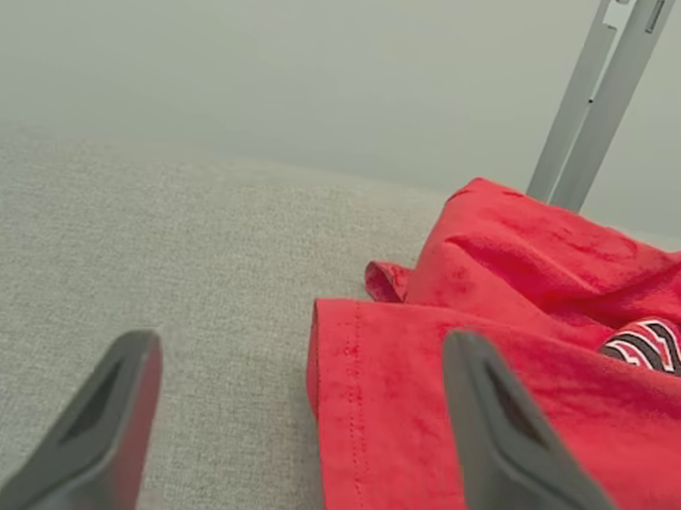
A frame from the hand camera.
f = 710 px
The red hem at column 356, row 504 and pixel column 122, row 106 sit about 69 cm from each other.
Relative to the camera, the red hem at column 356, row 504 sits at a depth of 22 cm.
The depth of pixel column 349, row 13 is 78 cm.
